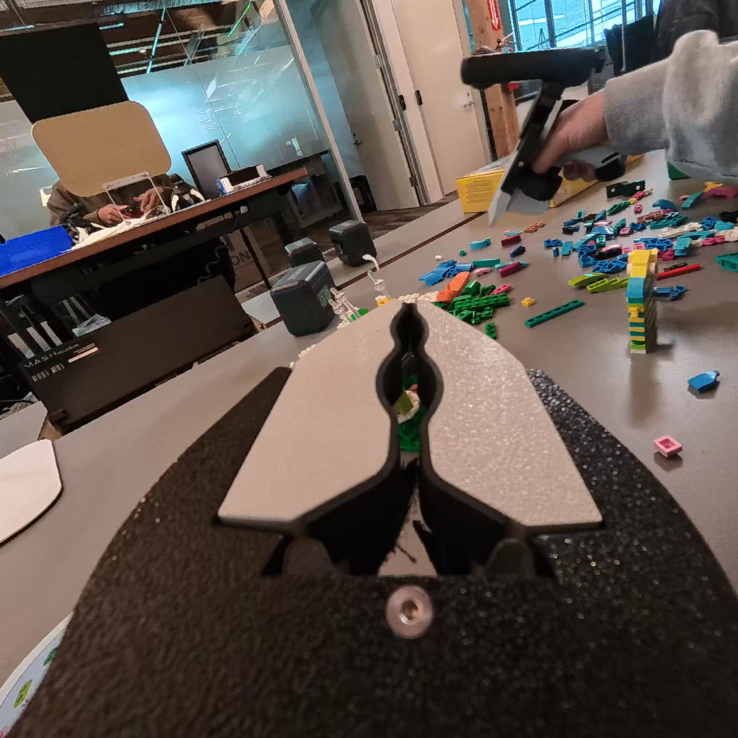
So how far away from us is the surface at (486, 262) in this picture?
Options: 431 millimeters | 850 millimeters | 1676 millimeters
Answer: 431 millimeters
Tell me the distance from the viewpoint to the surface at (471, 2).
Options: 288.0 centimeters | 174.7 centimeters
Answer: 288.0 centimeters
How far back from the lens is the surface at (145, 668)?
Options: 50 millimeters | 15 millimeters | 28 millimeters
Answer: 50 millimeters
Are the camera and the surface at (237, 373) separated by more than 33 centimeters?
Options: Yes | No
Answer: Yes
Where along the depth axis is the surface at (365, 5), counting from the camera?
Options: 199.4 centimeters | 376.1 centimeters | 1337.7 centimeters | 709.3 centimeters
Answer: 376.1 centimeters
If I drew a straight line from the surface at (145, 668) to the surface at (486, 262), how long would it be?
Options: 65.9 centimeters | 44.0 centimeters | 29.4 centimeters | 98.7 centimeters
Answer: 44.0 centimeters
